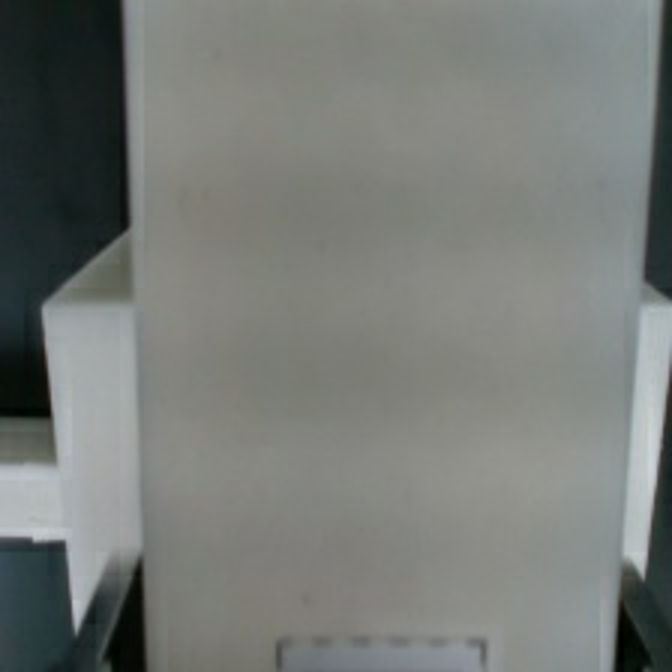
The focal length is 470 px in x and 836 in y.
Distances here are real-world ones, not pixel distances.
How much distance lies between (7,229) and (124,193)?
5.5 cm

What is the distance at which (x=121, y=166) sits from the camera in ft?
0.699

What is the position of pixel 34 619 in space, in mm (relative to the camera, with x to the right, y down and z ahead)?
(-159, 84, 246)

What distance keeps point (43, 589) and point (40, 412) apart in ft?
0.178

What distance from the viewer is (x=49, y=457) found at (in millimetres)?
217

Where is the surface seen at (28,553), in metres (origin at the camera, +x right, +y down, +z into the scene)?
(-0.157, 0.063, 0.239)

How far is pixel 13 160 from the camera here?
212mm

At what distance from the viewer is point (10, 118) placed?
20.9cm

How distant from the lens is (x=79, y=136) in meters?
0.211

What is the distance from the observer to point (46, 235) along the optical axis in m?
0.217

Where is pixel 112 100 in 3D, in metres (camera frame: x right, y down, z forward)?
(-0.100, -0.057, 0.209)

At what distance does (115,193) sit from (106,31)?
0.128 ft

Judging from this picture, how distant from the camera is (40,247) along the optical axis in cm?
21.8

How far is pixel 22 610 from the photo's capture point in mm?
245

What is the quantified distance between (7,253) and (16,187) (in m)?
0.018

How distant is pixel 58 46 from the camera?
0.674ft
